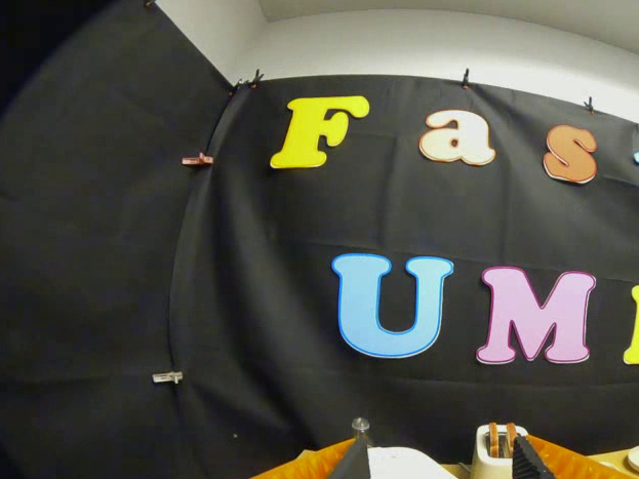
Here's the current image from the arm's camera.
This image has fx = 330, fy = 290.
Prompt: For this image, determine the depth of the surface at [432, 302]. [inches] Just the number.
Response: 32.3

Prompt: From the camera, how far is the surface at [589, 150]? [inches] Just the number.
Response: 32.1

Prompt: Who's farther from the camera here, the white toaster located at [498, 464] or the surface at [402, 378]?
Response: surface at [402, 378]

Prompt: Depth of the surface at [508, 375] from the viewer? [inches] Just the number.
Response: 27.6

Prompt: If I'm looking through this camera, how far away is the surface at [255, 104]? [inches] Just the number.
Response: 45.5

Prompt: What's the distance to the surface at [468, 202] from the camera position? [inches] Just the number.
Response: 34.8

